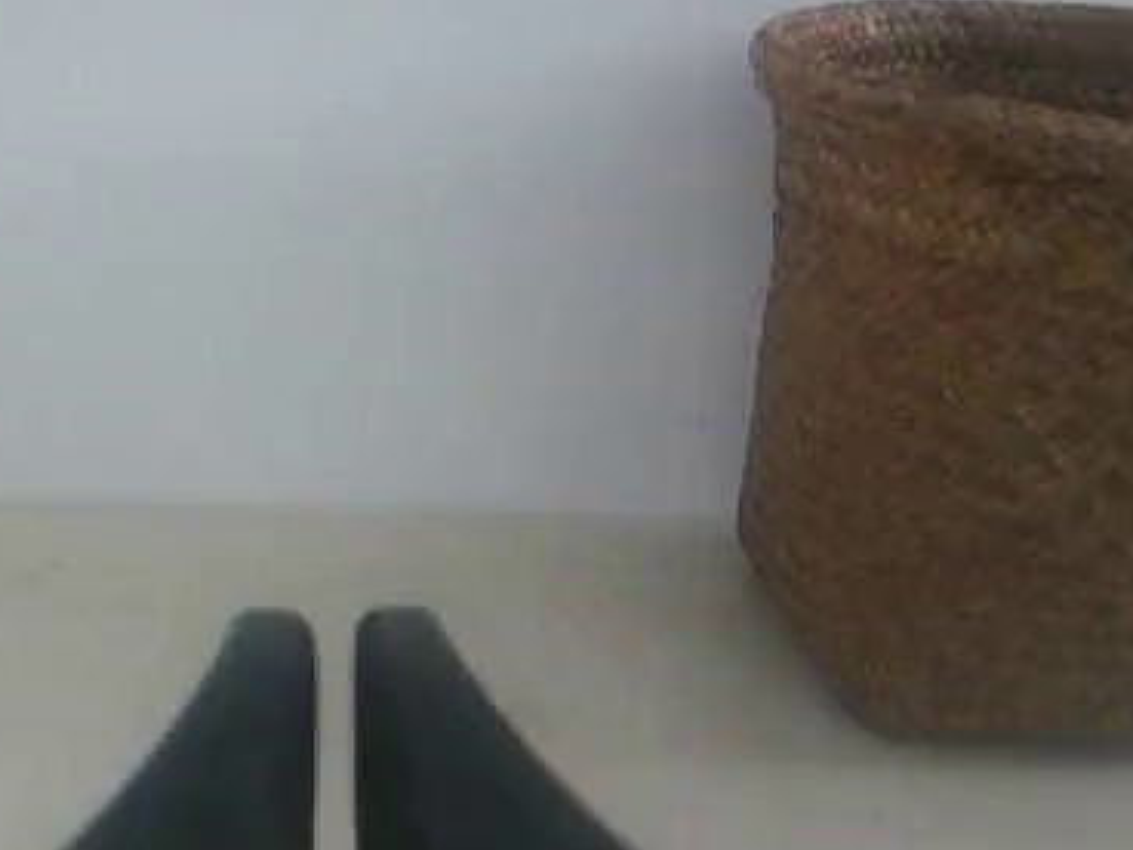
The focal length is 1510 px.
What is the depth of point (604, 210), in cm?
65.8
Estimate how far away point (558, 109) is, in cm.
64.3
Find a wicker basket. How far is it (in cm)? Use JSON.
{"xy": [1045, 371], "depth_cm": 47.6}
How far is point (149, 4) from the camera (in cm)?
62.4
